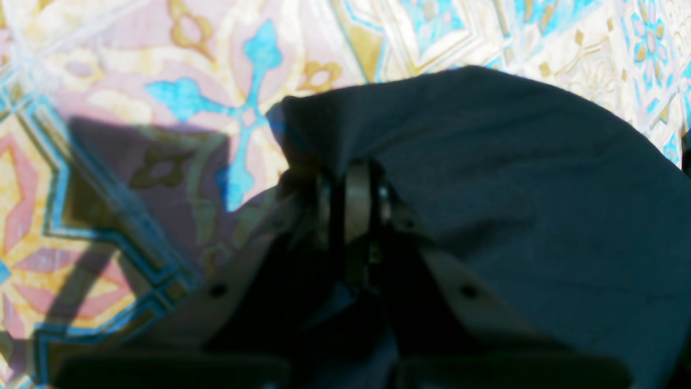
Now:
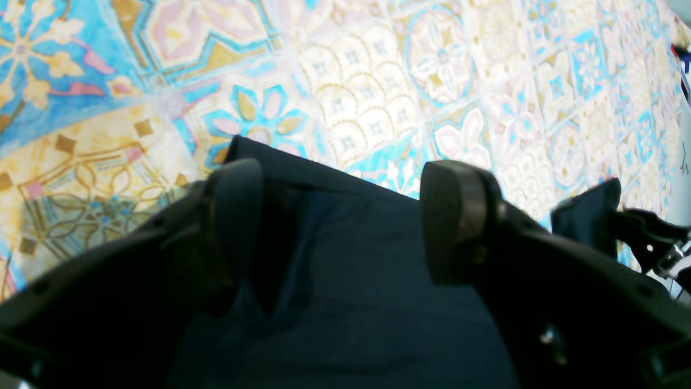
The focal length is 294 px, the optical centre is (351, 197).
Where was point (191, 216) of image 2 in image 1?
on the gripper
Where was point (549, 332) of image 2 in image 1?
on the gripper
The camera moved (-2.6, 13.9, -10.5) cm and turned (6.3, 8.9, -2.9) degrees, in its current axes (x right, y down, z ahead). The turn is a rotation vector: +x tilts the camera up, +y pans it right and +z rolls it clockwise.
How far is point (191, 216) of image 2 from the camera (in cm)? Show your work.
In image 1: it moves with the camera, so can't triangulate
Depth ≈ 7.5 cm
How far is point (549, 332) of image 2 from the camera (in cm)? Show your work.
In image 1: it moves with the camera, so can't triangulate
Depth ≈ 6.5 cm
